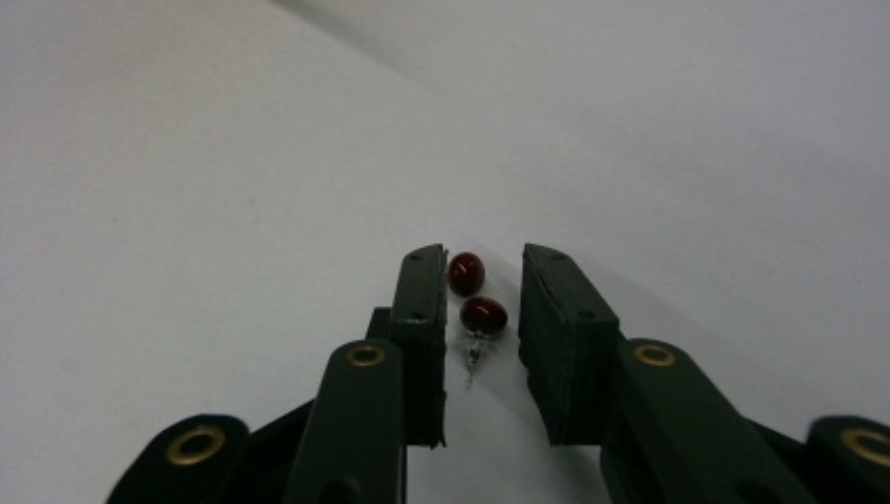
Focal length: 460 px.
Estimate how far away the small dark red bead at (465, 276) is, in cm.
12.0
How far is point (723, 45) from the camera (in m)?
0.151
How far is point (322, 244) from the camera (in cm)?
13.3
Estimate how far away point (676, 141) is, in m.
0.135
